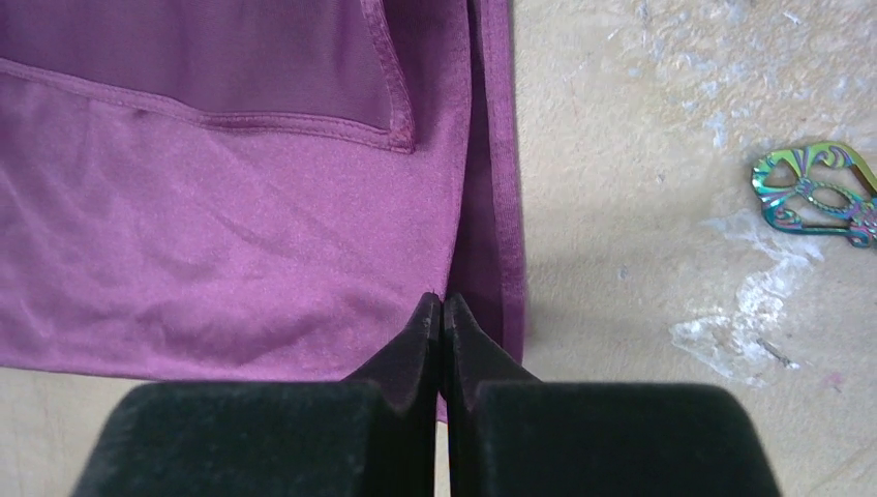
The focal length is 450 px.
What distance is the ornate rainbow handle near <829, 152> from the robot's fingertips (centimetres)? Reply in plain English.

The distance from the fingertips to the ornate rainbow handle near <829, 152> is 11.6 cm.

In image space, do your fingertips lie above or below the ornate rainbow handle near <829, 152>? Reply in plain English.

In the shot, the fingertips are below the ornate rainbow handle near <829, 152>.

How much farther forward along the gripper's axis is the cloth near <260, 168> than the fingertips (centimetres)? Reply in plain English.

Along the gripper's pointing direction, the cloth near <260, 168> lies ahead of the fingertips by 5.8 cm.

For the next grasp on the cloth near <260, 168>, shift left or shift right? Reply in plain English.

Measured against the claw, the cloth near <260, 168> lies left.

